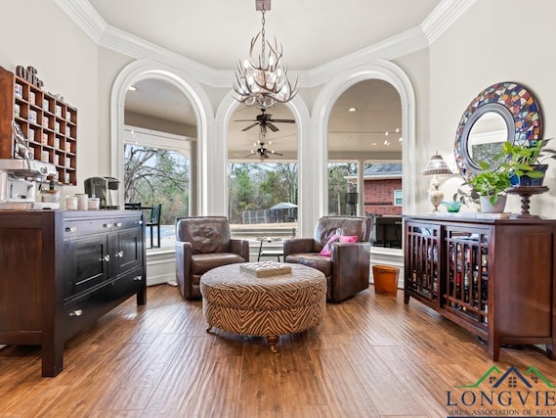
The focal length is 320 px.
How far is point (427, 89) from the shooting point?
4.12 metres

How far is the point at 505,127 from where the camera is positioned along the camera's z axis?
2.92m

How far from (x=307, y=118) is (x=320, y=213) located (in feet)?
4.96

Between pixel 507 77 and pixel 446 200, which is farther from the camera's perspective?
pixel 446 200

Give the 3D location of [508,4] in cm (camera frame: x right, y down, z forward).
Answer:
(198, -175, 286)

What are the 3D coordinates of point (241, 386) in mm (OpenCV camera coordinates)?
(-221, 1072, 1958)

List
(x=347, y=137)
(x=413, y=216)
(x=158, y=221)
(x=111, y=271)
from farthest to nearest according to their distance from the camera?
1. (x=347, y=137)
2. (x=158, y=221)
3. (x=413, y=216)
4. (x=111, y=271)

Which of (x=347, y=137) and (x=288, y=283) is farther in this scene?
(x=347, y=137)

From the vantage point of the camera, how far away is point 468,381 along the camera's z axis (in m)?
2.06

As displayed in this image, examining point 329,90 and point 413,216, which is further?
point 329,90

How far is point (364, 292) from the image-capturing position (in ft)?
13.7

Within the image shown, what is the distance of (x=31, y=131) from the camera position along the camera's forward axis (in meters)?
2.67

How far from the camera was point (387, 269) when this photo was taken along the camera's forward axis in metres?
4.07

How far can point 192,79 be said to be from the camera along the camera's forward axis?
479 centimetres

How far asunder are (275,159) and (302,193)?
1141 millimetres

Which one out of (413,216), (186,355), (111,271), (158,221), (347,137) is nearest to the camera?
(186,355)

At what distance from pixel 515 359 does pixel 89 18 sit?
5024 millimetres

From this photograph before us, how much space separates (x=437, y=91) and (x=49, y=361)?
454 centimetres

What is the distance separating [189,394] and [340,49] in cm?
441

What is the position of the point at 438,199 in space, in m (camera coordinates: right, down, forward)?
(1.74, -0.11, 3.59)

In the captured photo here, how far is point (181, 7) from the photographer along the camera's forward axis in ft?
11.2

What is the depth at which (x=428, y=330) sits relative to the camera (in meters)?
2.89

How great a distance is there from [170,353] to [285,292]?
972 millimetres
